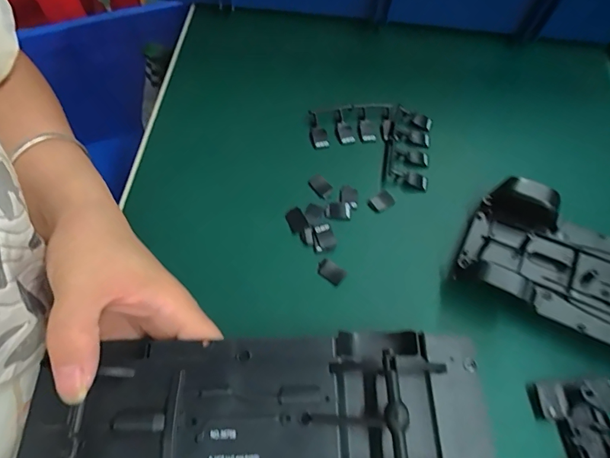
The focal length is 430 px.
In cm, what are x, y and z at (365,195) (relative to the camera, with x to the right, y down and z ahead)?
(4.0, -2.2, 28.6)

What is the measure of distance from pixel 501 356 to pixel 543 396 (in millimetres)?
27

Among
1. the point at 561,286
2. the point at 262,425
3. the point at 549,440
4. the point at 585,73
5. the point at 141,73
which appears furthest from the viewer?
the point at 141,73

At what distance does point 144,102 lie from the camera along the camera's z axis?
1124 mm

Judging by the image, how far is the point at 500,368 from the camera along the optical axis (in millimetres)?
238

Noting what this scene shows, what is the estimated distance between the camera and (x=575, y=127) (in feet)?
1.271

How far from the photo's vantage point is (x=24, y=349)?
205mm

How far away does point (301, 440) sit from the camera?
176 millimetres

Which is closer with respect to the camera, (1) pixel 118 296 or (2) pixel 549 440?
(1) pixel 118 296

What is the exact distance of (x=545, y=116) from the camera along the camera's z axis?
40.6 cm

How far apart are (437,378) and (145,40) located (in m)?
1.049

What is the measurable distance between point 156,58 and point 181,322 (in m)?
0.986

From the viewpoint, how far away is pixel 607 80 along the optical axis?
13.10 inches

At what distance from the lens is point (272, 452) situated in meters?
0.173

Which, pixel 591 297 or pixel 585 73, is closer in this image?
pixel 591 297

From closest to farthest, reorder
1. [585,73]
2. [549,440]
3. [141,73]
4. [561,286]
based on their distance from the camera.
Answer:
[549,440], [561,286], [585,73], [141,73]

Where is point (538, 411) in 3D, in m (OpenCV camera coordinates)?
(0.123, 0.096, 0.225)

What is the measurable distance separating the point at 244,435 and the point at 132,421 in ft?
0.151

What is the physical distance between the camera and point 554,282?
0.243 meters

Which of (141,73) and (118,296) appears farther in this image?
(141,73)

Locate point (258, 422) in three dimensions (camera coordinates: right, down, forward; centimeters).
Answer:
(-1.9, 8.0, 17.8)

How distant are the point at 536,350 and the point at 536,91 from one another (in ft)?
0.842

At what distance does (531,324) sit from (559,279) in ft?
0.103
